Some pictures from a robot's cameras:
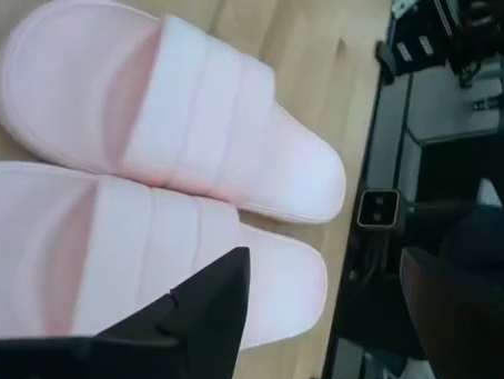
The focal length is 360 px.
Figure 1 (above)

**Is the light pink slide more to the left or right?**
left

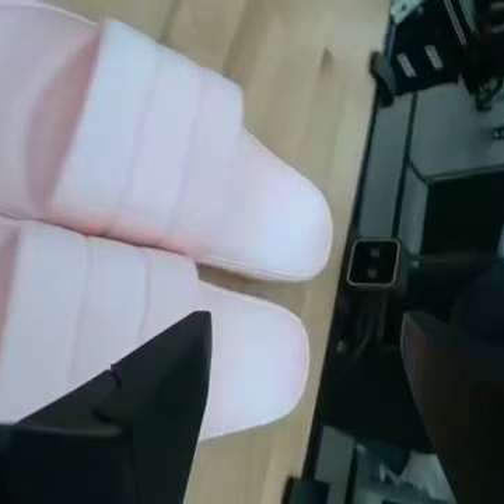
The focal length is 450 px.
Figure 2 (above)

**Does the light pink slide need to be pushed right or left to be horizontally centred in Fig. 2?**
right

